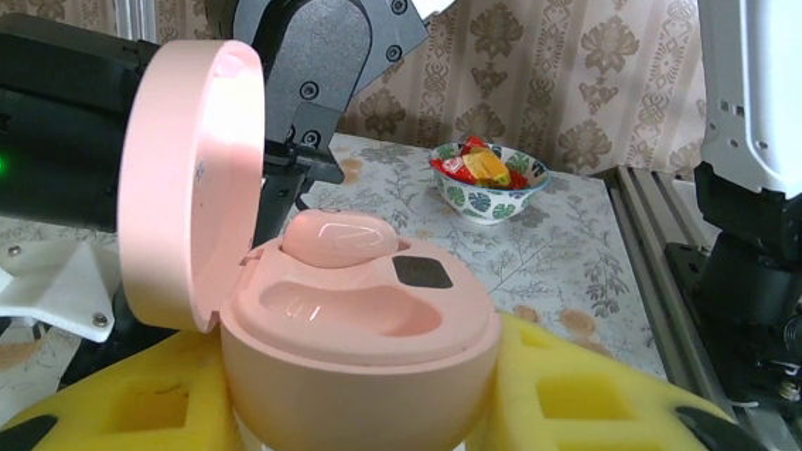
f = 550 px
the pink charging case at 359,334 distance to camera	65 mm
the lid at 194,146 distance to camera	59 mm
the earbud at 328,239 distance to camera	89 mm
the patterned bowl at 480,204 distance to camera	531 mm
